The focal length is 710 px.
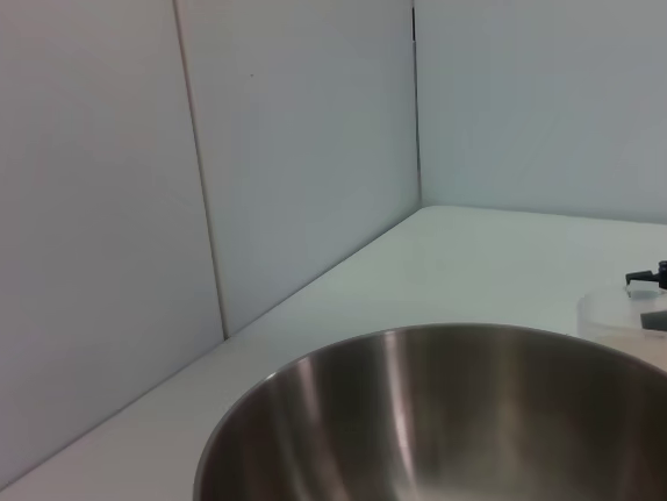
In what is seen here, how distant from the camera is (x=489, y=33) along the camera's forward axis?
785 millimetres

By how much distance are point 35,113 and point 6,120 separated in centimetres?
1.9

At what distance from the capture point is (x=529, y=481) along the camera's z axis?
383 millimetres

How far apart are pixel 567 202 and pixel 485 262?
0.173 metres

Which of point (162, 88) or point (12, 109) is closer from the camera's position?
point (12, 109)

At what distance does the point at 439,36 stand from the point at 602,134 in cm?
21.2

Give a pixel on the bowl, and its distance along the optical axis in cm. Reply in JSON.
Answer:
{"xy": [459, 429], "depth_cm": 39.9}

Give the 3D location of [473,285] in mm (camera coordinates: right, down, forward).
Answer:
(130, 32, 659)

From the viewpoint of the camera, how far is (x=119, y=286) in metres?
0.494

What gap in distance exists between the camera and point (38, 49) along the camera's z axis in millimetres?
416

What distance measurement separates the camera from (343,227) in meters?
0.745

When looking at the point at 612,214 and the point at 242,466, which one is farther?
the point at 612,214

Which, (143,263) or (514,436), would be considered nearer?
(514,436)

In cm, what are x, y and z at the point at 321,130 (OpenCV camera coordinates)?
(-1.2, -11.6, 68.2)

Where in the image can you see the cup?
(645,324)

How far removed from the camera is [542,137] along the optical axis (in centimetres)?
80.2

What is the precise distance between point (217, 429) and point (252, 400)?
2.8 centimetres

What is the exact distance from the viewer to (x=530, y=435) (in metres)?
0.387

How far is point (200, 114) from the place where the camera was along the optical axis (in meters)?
0.536
